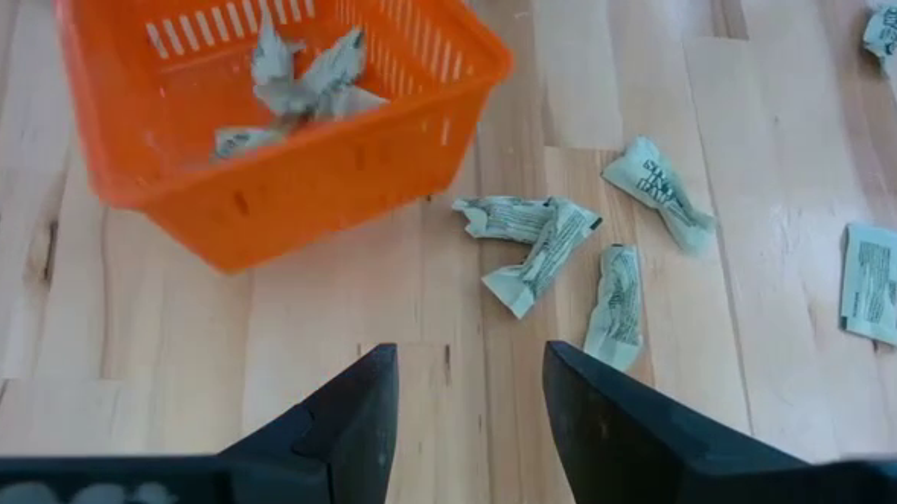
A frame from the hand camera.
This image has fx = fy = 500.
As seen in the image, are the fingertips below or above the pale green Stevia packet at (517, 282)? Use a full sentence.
In the image, the fingertips are below the pale green Stevia packet at (517, 282).
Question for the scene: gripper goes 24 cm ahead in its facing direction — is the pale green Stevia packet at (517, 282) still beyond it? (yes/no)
No
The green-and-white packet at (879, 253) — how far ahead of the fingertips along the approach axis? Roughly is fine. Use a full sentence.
For the fingertips to be even with the green-and-white packet at (879, 253), the arm must advance 15 cm.
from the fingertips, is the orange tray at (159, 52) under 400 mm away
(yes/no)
Yes
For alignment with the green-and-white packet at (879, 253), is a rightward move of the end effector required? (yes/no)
Yes
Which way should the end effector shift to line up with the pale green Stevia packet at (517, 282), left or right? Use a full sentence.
To line up with the pale green Stevia packet at (517, 282), the gripper must shift right.
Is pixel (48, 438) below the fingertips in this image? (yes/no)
Yes.
